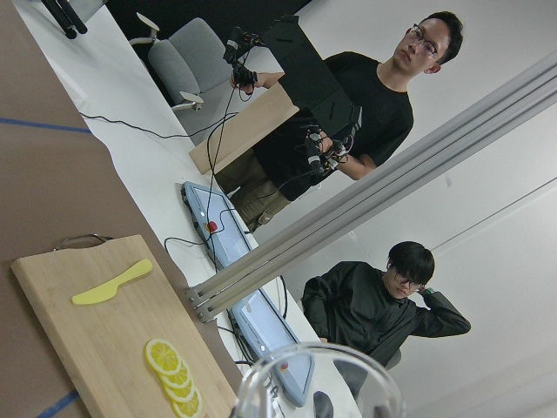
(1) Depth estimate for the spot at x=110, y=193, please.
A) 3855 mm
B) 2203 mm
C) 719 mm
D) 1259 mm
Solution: C)
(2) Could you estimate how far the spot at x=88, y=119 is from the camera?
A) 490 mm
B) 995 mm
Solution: B)
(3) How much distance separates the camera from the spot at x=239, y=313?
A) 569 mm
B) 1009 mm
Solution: B)
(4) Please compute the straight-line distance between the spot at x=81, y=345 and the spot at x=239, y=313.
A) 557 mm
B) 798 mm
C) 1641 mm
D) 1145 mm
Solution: A)
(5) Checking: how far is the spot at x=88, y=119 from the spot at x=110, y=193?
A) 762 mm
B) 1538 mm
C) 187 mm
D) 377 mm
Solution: D)
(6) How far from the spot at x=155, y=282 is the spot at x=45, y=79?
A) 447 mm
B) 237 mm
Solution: A)
